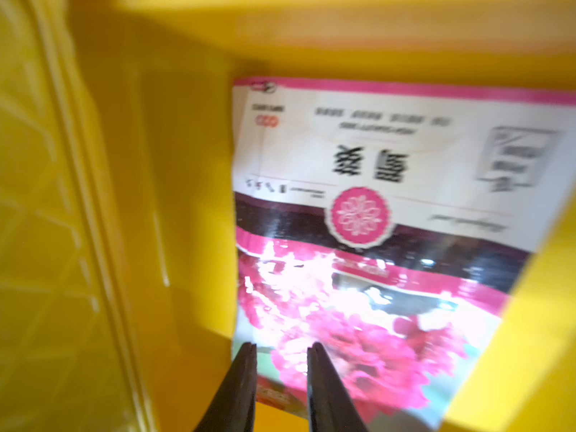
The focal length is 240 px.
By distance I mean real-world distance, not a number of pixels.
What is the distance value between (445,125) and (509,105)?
16 mm

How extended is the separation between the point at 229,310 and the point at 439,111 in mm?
135

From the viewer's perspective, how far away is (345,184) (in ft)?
0.310

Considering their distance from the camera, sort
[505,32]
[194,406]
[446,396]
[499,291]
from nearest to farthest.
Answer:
[505,32] < [499,291] < [446,396] < [194,406]

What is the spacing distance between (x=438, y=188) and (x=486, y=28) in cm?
4.5

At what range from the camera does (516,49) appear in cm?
7.3

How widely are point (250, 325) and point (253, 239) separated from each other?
0.049 metres

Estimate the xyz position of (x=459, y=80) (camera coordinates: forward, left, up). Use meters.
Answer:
(0.079, -0.054, 0.040)

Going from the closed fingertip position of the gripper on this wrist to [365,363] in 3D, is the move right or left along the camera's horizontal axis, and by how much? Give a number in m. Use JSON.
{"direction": "right", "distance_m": 0.041}

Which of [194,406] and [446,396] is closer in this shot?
[446,396]

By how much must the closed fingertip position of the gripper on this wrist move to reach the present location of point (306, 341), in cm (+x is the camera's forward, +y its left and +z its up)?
(2.9, -1.3, -0.8)

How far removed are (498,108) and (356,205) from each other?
49 millimetres

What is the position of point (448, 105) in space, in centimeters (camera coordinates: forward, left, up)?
(7.8, -5.0, 3.2)

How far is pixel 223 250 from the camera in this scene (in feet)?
0.426

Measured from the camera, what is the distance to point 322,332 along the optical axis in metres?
0.119

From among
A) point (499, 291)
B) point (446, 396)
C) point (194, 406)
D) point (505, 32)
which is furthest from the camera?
point (194, 406)

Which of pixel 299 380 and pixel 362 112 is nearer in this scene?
pixel 362 112

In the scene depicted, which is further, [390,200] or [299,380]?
[299,380]

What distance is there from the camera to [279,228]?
0.108 metres

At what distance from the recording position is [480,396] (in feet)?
0.385

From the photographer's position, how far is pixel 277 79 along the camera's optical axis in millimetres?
91

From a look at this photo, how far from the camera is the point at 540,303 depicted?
0.312ft

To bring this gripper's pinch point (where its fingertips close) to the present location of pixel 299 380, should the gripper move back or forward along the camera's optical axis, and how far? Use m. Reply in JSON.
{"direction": "forward", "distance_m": 0.041}

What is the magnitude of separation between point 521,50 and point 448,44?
0.062 ft

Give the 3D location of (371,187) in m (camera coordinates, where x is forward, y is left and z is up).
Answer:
(0.092, -0.031, 0.010)

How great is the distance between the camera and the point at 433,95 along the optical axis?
0.079m

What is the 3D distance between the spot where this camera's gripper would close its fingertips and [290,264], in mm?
35
